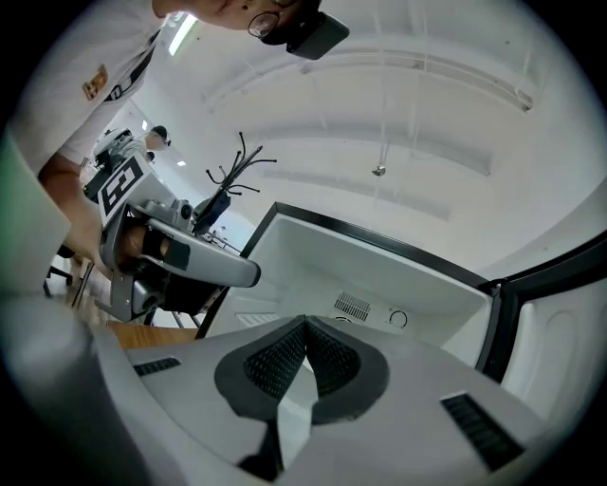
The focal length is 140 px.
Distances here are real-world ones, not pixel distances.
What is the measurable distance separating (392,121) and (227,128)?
414.6 cm

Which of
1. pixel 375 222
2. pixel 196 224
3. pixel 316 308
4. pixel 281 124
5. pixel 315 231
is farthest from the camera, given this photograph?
pixel 375 222

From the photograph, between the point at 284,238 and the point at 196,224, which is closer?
the point at 284,238

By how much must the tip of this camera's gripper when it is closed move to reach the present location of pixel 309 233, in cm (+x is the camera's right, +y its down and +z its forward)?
(1.6, -7.1, 15.7)

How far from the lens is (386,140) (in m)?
1.91

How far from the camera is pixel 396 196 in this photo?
2.80m

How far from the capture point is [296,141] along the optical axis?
2.86 meters

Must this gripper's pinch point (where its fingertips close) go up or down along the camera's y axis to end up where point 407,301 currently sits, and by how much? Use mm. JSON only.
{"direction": "down", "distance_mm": 77}

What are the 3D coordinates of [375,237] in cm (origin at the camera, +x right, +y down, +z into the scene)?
(10.7, -0.9, 20.4)

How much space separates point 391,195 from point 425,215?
981 mm

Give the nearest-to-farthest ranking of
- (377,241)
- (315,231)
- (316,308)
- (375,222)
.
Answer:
(377,241) < (315,231) < (316,308) < (375,222)

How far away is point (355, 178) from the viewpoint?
10.000 ft

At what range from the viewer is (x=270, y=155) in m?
3.58

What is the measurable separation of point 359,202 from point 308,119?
2370mm

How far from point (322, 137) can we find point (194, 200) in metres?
7.53

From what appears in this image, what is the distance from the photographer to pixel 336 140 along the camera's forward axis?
2429mm

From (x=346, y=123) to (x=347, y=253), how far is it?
2822 mm

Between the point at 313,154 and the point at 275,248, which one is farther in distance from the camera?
the point at 313,154

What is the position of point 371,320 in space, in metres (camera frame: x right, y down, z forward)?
(0.178, 0.205, 0.338)

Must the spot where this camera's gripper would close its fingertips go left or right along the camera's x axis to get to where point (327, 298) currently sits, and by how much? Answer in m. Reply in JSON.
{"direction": "right", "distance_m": 0.073}

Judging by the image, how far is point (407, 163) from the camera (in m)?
2.04

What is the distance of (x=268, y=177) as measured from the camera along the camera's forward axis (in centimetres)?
457.9

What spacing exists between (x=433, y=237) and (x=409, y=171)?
2098 mm

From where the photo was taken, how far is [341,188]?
3542 mm

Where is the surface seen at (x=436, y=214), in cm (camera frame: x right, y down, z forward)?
(295.2, -64.4, 250.7)

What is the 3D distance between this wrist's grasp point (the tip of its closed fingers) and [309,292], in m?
0.33

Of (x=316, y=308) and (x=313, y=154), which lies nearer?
(x=316, y=308)
